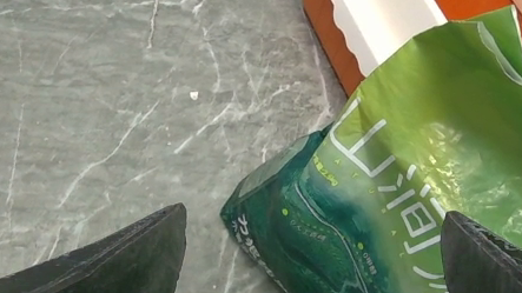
(1) Determine the axial distance between the fingertips and the bag seen at (311, 231). In cm, please. Return JSON.
Solution: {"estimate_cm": 7.9}
(2) What side-to-side motion aligns the claw with the bag seen at (311, 231)? In cm, please. Return JSON. Positive means left.
Solution: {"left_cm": 0.8}
